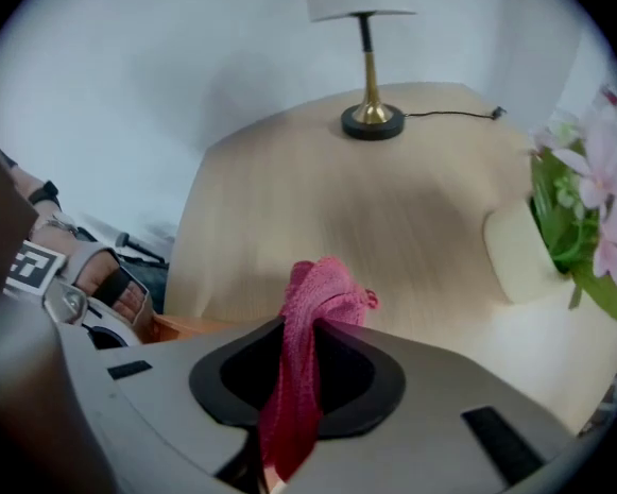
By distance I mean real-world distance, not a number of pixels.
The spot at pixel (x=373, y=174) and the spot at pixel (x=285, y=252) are 7.1 inches apart.
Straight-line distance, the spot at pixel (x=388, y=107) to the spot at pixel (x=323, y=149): 6.7 inches.
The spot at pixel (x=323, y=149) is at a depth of 10.9 inches.
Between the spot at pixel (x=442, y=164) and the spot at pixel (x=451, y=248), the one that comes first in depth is the spot at pixel (x=451, y=248).
